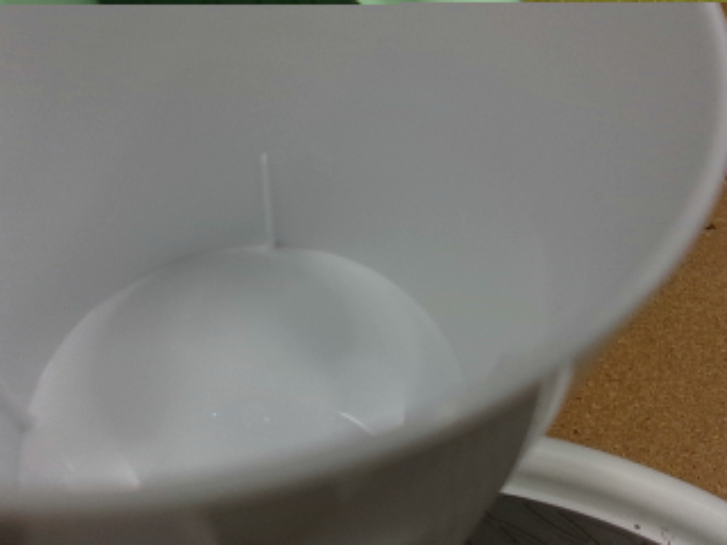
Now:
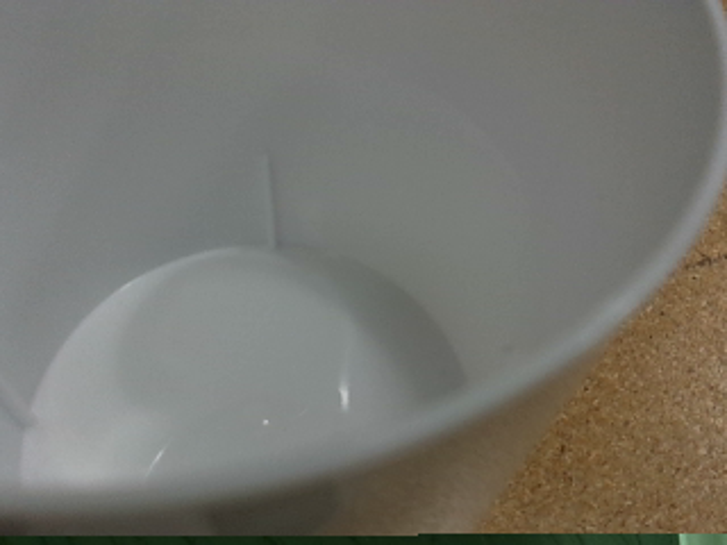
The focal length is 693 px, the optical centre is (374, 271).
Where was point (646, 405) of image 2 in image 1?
[694, 409]
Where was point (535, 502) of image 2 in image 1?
[628, 432]
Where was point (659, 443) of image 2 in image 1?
[696, 426]
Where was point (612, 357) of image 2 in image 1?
[683, 386]
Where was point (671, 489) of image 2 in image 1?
[695, 444]
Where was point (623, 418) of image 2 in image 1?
[681, 412]
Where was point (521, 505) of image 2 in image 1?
[622, 431]
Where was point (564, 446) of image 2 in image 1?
[648, 415]
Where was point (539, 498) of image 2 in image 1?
[631, 431]
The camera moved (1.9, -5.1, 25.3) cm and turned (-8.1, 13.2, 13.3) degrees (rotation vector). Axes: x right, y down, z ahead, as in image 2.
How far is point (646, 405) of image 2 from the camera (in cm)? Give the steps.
Match in image 1: (694, 409)
Lens distortion: small
With the camera's turn undone = (694, 409) rotated by (8.1, -13.2, -13.3) degrees = (525, 250)
Disparity in y = 250 − 405 = -155 px
Pixels from centre = 250 − 271 = -21 px
Depth = (focal length × move down − pixels from centre × move ahead) ÷ disparity = (693 × (-5.1) − (-21) × 25.3) ÷ (-155) = (-3534.3 − (-531.3)) ÷ (-155) = -3003 ÷ (-155) = 19.4 cm
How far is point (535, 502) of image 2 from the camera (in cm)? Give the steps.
Match in image 1: (628, 432)
Lens distortion: small
With the camera's turn undone = (628, 432) rotated by (8.1, -13.2, -13.3) degrees = (473, 286)
Disparity in y = 286 − 502 = -216 px
Pixels from centre = 286 − 271 = 15 px
Depth = (focal length × move down − pixels from centre × move ahead) ÷ disparity = (693 × (-5.1) − 15 × 25.3) ÷ (-216) = (-3534.3 − 379.5) ÷ (-216) = -3913.8 ÷ (-216) = 18.1 cm
